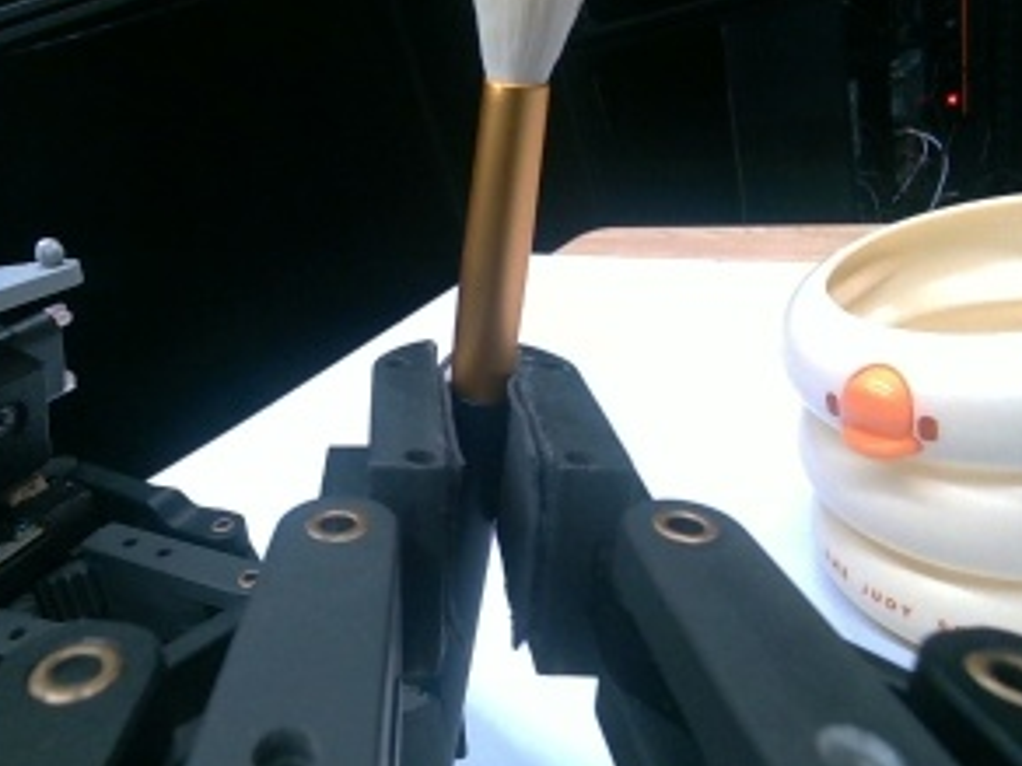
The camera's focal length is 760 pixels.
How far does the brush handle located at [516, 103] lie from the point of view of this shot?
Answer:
9.1 centimeters
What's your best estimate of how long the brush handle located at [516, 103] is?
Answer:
4.0 centimeters
